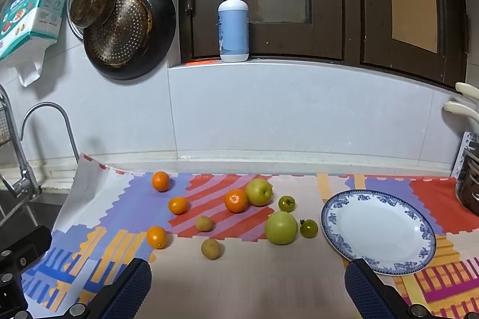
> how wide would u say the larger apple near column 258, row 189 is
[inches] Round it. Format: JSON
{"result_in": 2}
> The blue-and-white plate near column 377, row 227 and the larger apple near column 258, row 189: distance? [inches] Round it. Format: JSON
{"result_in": 9}
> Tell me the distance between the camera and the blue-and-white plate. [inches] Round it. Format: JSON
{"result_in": 14}
